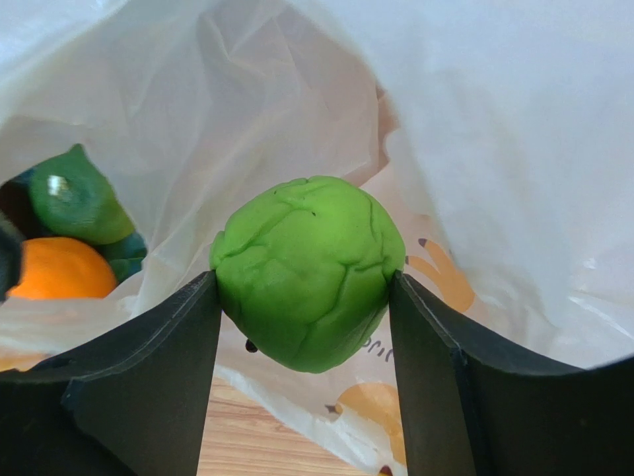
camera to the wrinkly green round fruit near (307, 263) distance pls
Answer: About 129 millimetres.
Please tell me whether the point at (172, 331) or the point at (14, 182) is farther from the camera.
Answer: The point at (14, 182) is further.
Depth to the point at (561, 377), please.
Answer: 48 millimetres or so.
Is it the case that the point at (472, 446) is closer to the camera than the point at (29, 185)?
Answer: Yes
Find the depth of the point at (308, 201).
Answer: About 139 millimetres from the camera.
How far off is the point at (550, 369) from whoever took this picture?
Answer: Depth: 71 millimetres.
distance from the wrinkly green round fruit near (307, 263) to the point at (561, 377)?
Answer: 87 millimetres
